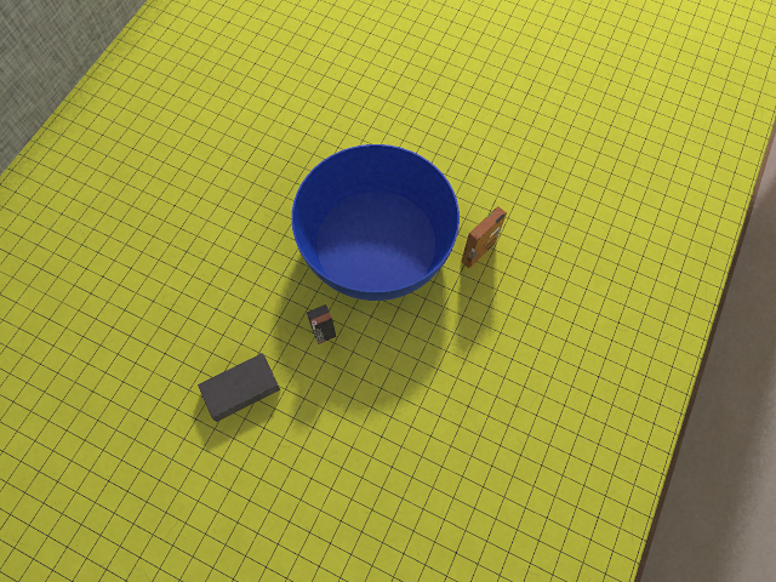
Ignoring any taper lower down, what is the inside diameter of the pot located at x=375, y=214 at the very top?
174 mm
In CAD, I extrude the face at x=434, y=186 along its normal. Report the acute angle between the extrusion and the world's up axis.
78 deg
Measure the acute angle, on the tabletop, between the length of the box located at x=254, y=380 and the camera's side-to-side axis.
28 deg
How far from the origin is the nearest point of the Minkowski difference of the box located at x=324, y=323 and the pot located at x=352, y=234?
21 mm
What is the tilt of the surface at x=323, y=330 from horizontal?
90 deg
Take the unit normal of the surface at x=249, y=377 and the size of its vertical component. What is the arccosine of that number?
0 deg
